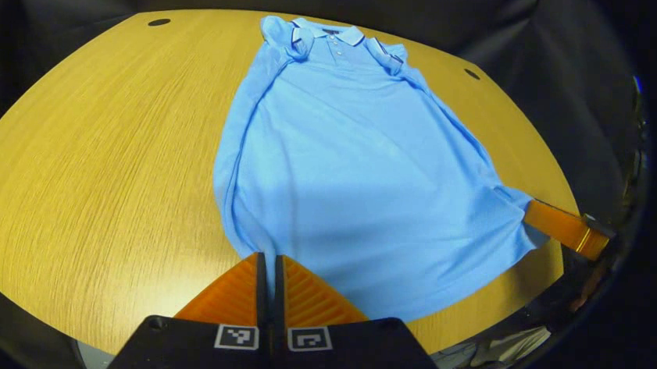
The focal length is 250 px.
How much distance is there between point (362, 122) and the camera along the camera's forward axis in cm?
27.4

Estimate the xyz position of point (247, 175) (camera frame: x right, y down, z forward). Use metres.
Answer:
(-0.066, -0.008, 0.196)

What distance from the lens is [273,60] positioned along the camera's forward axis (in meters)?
0.294

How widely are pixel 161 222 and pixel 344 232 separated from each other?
0.141 meters

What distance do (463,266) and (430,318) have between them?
0.063 metres

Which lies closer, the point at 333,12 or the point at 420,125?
the point at 420,125

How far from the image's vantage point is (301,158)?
0.221 meters

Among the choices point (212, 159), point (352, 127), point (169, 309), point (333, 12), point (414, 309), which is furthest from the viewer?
point (333, 12)

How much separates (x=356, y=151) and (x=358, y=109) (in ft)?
0.257

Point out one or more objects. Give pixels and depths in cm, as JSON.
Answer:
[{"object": "shirt", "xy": [353, 171], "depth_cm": 23.0}, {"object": "worktop", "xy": [87, 155], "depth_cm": 15.4}]

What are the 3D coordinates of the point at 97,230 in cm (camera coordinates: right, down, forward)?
(-17.3, 4.9, 12.9)

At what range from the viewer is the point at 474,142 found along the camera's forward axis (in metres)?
0.301

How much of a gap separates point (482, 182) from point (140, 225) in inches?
13.69

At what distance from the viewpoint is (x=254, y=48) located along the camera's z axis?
32.5 centimetres

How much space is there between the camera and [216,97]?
0.242 metres

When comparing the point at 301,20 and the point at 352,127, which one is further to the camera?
the point at 301,20

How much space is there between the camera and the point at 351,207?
0.208m

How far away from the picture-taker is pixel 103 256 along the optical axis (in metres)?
0.122
